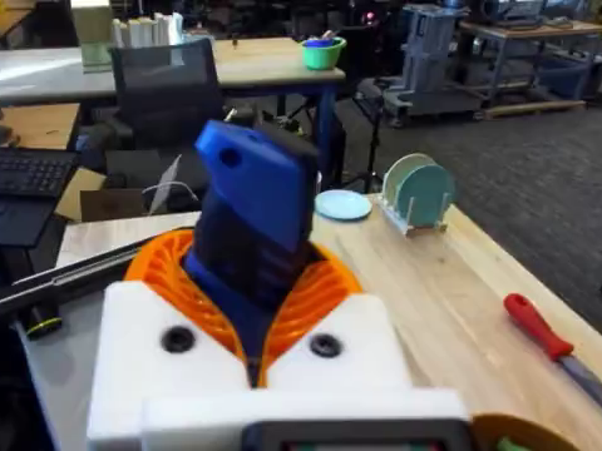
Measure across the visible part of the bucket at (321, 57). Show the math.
Actual span ≈ 15.7 cm
Opposite edges: (303, 56), (338, 53)
Span in the image = √((338 - 303)² + (56 - 53)²) = 35 px
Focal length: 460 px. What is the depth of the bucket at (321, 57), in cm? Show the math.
Distance = focal length · actual span / span in the image = 460 · 15.7 / 35 = 206.3 cm
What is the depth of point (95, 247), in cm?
81.8
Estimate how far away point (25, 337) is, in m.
0.262
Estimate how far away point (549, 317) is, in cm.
66.0
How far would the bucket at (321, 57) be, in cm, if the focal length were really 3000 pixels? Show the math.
Distance = focal length · actual span / span in the image = 3000 · 15.7 / 35 = 1345.7 cm
